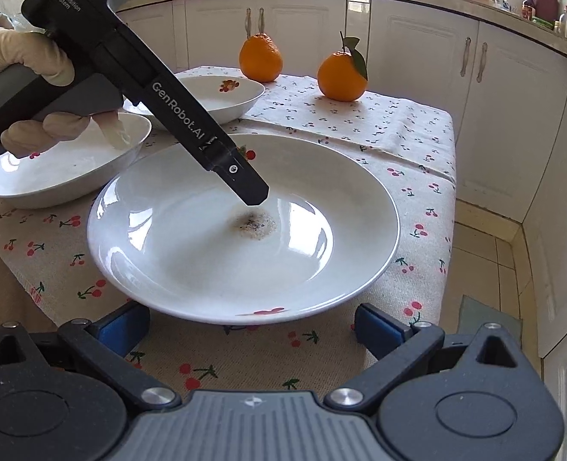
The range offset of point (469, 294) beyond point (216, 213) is 0.67 metres.
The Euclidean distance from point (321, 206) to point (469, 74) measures 1.01 metres.
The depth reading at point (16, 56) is 0.11 metres.
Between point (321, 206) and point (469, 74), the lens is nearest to point (321, 206).
